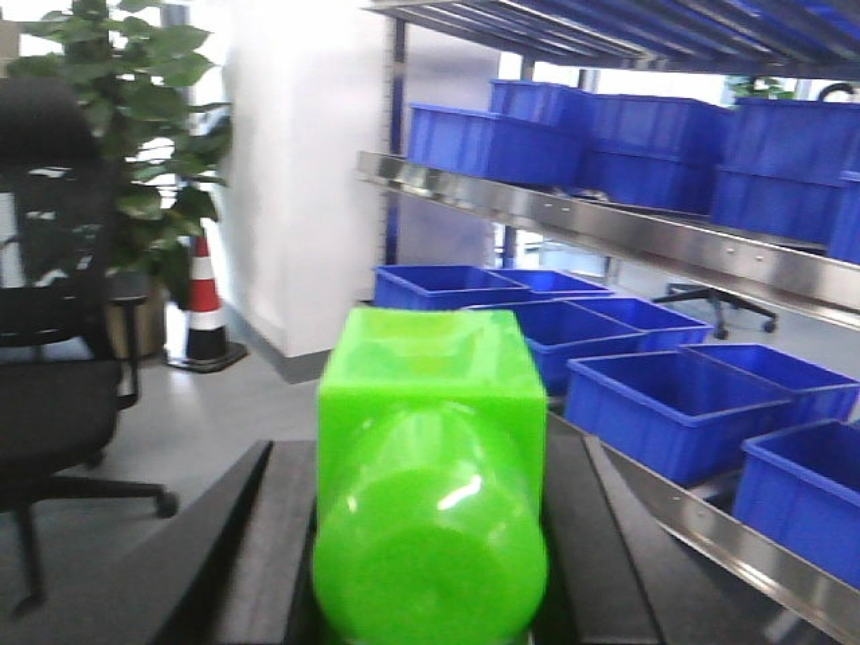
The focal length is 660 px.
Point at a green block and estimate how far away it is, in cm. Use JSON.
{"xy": [430, 445], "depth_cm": 8.2}
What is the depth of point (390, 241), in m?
2.377
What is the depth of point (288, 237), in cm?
225.7
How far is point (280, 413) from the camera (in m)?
2.266
